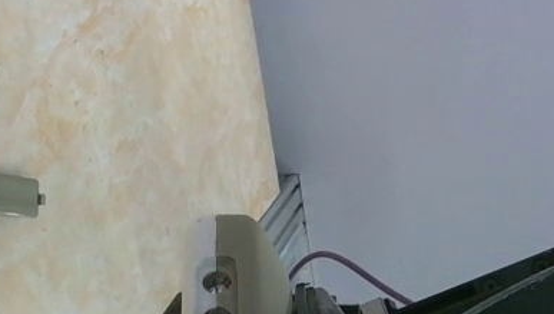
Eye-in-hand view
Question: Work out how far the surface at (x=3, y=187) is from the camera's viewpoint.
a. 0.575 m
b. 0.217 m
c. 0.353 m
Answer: c

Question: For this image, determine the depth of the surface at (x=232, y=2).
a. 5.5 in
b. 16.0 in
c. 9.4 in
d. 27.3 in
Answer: d

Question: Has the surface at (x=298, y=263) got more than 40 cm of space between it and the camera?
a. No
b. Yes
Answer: b

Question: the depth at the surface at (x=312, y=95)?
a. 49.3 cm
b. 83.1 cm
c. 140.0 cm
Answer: b

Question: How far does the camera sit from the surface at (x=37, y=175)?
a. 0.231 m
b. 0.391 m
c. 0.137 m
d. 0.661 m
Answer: b

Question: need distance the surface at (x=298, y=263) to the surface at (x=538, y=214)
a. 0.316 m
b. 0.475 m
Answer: a

